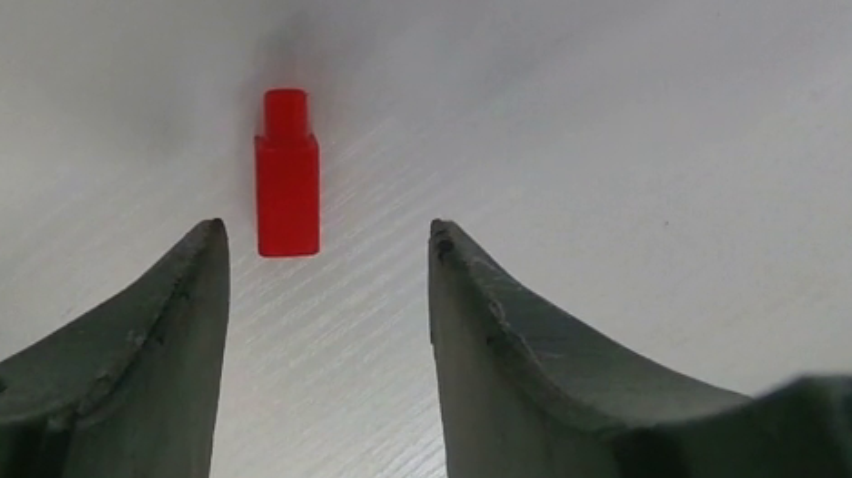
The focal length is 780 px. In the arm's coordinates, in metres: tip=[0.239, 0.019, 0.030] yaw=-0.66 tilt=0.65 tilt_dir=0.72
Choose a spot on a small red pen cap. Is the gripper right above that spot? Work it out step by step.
Small red pen cap: at (286, 142)
Going straight down, the gripper lands at: (320, 217)
Gap right in the picture ≈ -0.006 m
Gap up in the picture ≈ 0.016 m
Picture right, in the arm's axes = (cos(yaw), sin(yaw)) = (cos(-0.66), sin(-0.66)) = (0.790, -0.613)
Picture up, in the arm's axes = (-sin(yaw), cos(yaw)) = (0.613, 0.790)
Move = gap right * picture right + gap up * picture up = -0.006 * (0.790, -0.613) + 0.016 * (0.613, 0.790) = (0.005, 0.016) m
New position = tip + move = (0.239, 0.019) + (0.005, 0.016) = (0.244, 0.035) m
Distance to move = sqrt(0.005^2 + 0.016^2) = 0.017 m
Lined up (within 0.02 m)? 0.017 < 0.02, so yes
